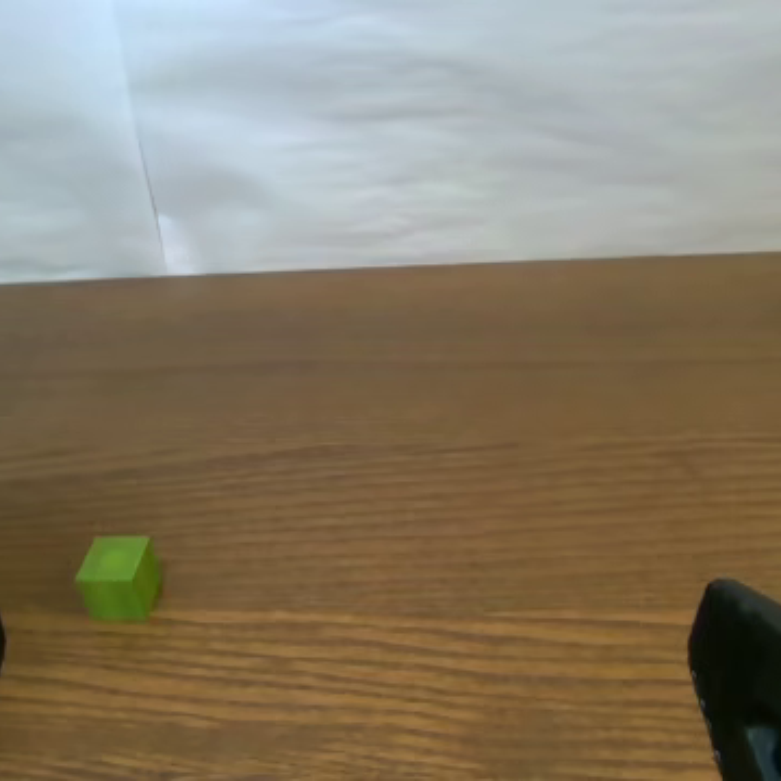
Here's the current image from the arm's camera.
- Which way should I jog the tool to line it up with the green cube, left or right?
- I'm going with left.
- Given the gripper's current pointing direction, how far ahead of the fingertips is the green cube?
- The green cube is 13.7 cm ahead.
